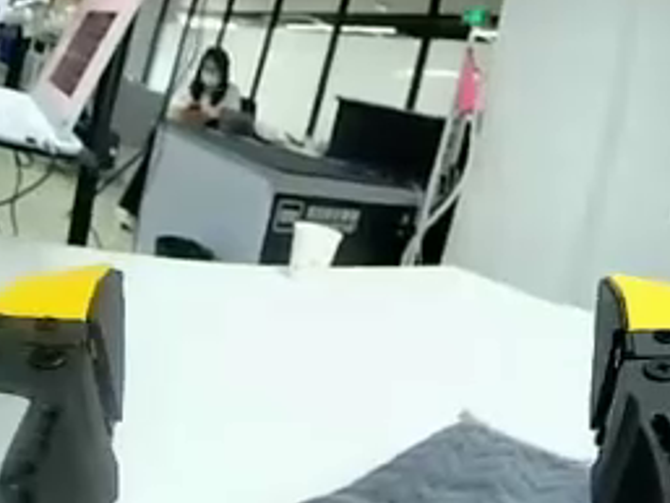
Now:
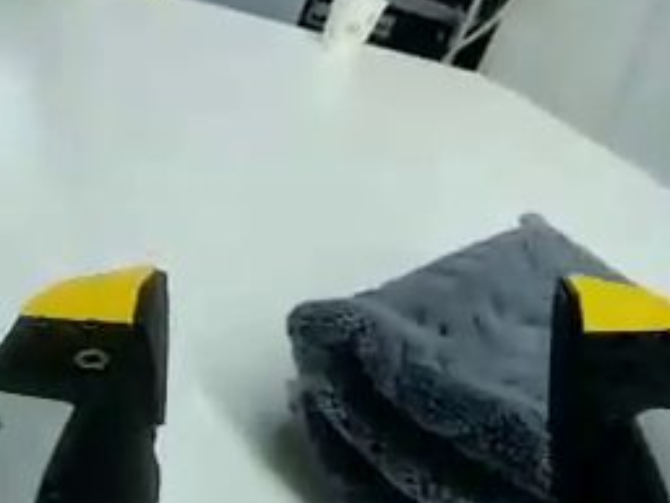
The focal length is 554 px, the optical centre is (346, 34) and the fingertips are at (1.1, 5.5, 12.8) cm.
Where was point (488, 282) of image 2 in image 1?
[424, 470]
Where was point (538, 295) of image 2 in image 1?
[462, 470]
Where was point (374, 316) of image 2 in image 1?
[344, 502]
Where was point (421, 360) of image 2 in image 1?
out of view
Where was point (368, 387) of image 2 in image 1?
out of view
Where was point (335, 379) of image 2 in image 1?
out of view
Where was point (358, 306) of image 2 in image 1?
[335, 498]
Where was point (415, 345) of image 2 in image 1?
out of view
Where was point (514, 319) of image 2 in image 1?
[443, 488]
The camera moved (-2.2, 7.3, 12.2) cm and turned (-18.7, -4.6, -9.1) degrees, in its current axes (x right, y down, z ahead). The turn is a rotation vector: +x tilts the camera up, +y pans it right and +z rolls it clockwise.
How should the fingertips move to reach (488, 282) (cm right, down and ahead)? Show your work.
Same point in image 1: (424, 470)
Lens distortion: too large to triangulate
Estimated depth ≈ 20.2 cm
Right of the camera ≈ 5.7 cm
Down from the camera ≈ 10.0 cm
From the fingertips = (right, down, depth) - fingertips = (5.7, 10.0, 20.2) - (1.1, 5.5, 12.8) = (4.6, 4.5, 7.4) cm
Between the fingers? no
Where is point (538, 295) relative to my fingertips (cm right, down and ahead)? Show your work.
Same point in image 1: (462, 470)
Lens distortion: too large to triangulate
Estimated depth ≈ 20.1 cm
Right of the camera ≈ 7.9 cm
Down from the camera ≈ 10.8 cm
From the fingertips = (right, down, depth) - fingertips = (7.9, 10.8, 20.1) - (1.1, 5.5, 12.8) = (6.8, 5.3, 7.3) cm
Between the fingers? no
